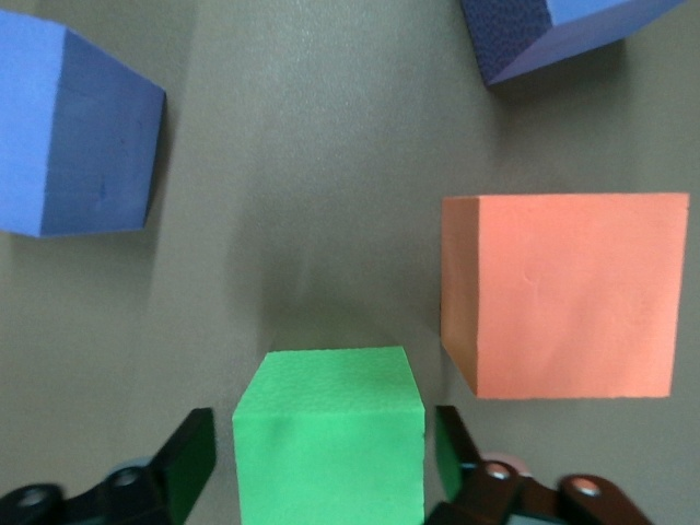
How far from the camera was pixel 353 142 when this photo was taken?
0.176 meters

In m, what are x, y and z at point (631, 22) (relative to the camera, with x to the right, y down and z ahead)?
(0.096, -0.083, 0.144)

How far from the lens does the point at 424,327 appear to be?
18.6 centimetres

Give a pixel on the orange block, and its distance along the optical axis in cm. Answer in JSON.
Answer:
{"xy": [563, 296], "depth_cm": 12.4}

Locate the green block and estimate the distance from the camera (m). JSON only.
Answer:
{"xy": [329, 439], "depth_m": 0.129}

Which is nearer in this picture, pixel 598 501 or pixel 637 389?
pixel 598 501

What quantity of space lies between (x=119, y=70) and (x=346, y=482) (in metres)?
0.155

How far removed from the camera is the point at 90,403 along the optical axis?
0.632 feet

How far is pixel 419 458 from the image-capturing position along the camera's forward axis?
0.428 feet

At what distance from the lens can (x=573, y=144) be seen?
175 millimetres

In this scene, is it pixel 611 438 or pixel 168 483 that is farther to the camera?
pixel 611 438

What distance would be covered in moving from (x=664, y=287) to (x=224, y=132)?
16.6 cm

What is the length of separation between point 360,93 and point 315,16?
3.5cm

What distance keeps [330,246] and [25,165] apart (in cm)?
10.7

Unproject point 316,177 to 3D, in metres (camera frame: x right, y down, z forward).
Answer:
(-0.015, -0.036, 0.178)

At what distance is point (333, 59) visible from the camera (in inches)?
6.75

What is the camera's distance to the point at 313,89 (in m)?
0.173

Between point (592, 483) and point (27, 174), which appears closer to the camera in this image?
point (592, 483)

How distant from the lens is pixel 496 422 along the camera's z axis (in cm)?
19.2
